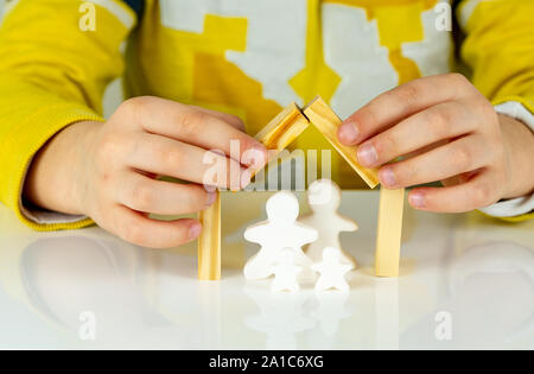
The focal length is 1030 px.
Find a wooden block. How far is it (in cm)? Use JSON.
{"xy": [389, 233], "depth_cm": 69.8}
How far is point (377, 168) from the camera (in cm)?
67.8
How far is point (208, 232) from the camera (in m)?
0.696
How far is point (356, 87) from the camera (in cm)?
101.1
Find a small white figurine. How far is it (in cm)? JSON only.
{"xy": [279, 238], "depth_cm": 67.7}
